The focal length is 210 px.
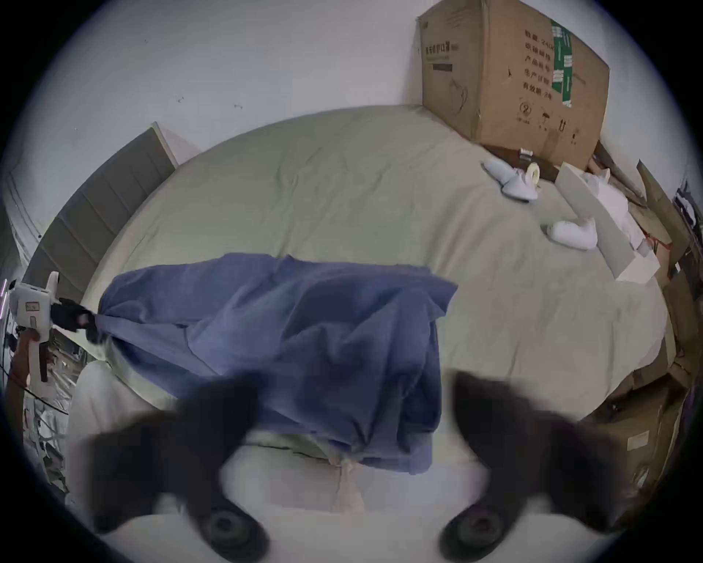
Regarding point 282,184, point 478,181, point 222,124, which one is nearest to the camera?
point 478,181

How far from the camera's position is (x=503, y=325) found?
167 millimetres

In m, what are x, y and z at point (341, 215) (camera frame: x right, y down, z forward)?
(-0.013, -0.090, 0.275)

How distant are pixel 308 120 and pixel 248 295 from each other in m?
0.826

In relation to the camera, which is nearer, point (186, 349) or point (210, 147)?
point (186, 349)

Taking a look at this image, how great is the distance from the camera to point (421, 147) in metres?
0.392

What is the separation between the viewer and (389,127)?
19.85 inches

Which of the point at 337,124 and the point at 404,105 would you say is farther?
the point at 404,105

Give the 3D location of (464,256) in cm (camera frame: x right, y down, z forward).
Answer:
(13.0, -2.9, 21.6)

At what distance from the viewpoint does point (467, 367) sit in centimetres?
15.3

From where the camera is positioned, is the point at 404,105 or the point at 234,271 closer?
the point at 234,271

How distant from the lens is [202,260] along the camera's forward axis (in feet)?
0.886

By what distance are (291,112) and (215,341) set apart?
3.662 ft

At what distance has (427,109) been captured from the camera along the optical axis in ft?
2.225

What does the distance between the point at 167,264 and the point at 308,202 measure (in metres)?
0.287

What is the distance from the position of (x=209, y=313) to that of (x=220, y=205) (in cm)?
24.8

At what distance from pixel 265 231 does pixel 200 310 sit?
0.486 feet

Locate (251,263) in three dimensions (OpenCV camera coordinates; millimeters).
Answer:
(-138, -25, 267)

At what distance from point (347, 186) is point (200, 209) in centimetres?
34.0

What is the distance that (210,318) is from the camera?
232 millimetres

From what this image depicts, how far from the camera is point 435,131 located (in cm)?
46.9

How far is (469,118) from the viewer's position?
0.398 metres

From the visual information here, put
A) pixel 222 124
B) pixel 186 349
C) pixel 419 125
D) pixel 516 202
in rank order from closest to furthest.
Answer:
1. pixel 186 349
2. pixel 516 202
3. pixel 419 125
4. pixel 222 124
